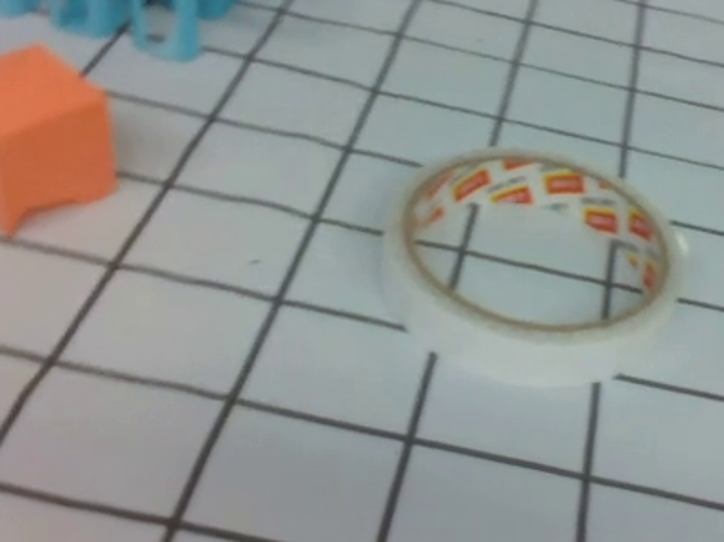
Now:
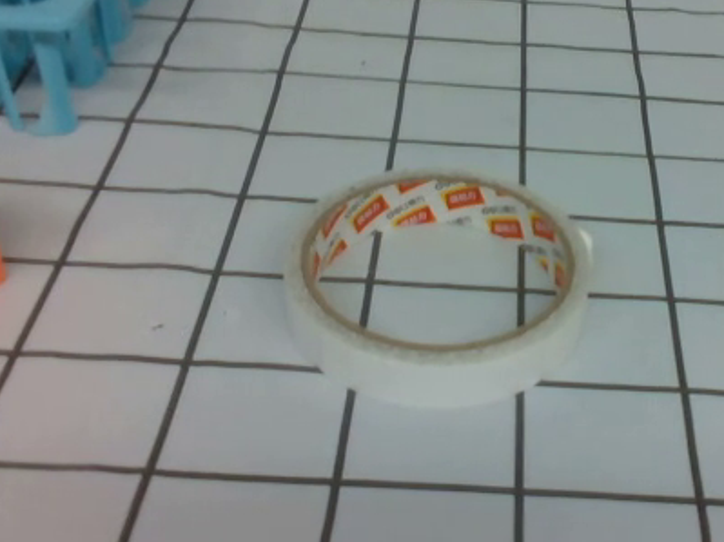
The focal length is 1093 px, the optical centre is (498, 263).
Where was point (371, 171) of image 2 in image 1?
[476, 144]
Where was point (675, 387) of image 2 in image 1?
out of view
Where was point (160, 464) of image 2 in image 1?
[243, 394]
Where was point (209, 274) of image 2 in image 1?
[309, 219]
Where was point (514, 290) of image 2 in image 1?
[601, 283]
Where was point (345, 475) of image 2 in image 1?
[419, 435]
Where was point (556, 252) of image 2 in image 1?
[650, 252]
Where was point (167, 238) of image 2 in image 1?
[273, 177]
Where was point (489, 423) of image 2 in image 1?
[564, 406]
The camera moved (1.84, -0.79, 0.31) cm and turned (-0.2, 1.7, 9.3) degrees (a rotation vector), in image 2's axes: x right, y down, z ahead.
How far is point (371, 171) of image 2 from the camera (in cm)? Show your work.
Same point in image 1: (476, 144)
Lens distortion: small
Without the rotation = (476, 144) rotated by (0.2, -1.7, -9.3) degrees = (424, 148)
Parallax in x = 424 - 371 = 53 px
Pixels from centre = 424 - 498 = -74 px
Depth = (focal length · move right - pixels from centre · move ahead) / parallax = (1093 · 1.84 - (-74) · 0.31) / 53 = (2011.12 - (-22.94)) / 53 = 2034.06 / 53 = 38.4 cm
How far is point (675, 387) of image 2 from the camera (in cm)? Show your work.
Same point in image 1: out of view, so can't triangulate
Depth ≈ 32.1 cm
